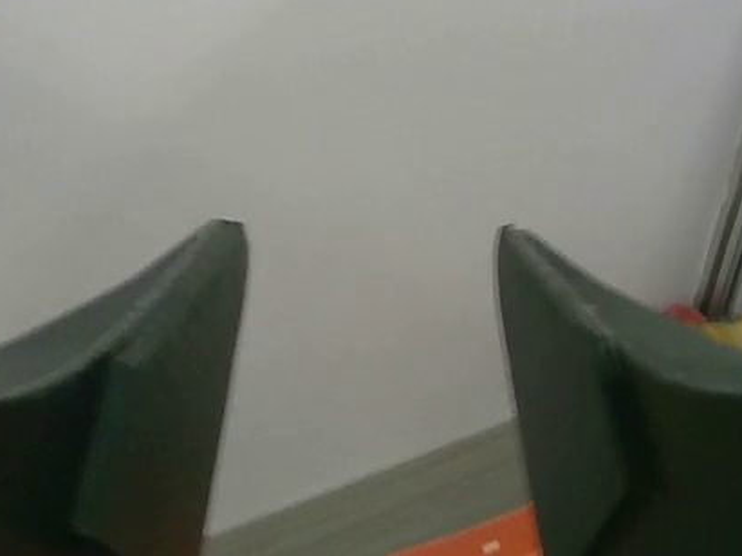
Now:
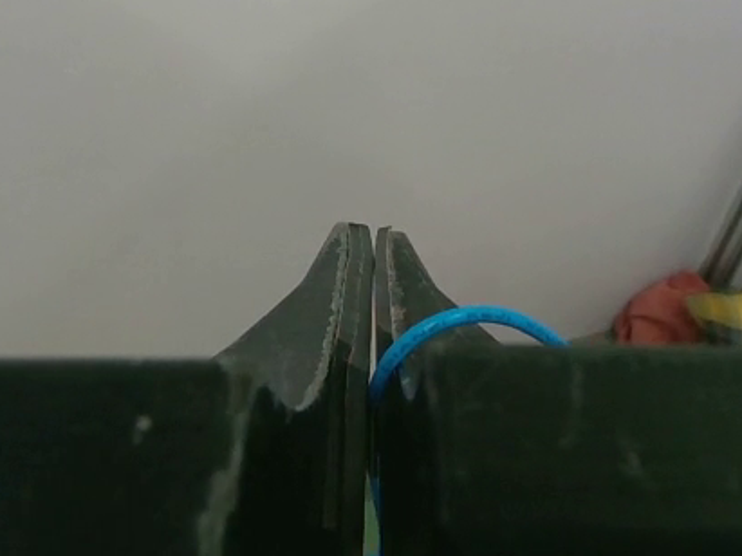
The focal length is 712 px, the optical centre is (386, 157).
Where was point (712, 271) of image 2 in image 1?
[708, 300]
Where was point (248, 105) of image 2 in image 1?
[127, 144]
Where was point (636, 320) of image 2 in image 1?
hidden
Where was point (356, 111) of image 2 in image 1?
[263, 142]
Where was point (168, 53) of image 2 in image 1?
[15, 84]
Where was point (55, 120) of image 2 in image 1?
out of view
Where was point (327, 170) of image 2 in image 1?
[238, 218]
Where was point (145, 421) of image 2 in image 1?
on the gripper
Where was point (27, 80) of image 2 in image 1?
out of view
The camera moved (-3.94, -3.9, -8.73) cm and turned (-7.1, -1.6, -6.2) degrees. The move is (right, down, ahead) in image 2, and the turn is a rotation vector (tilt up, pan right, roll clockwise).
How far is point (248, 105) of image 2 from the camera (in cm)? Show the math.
Same point in image 1: (127, 144)
Lens distortion: small
With the camera's turn undone = (127, 144) rotated by (7.1, 1.6, 6.2) degrees = (154, 29)
Disparity in x = 154 - 248 = -94 px
Pixels from centre = 154 - 386 = -232 px
Depth = (focal length * move right - pixels from centre * move ahead) / disparity = (712 * (-3.94) - (-232) * (-8.73)) / (-94) = (-2805.28 - 2025.36) / (-94) = -4830.64 / (-94) = 51.4 cm
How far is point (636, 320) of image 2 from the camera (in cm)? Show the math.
Same point in image 1: hidden, so can't triangulate
Depth by eye ~ 82.2 cm
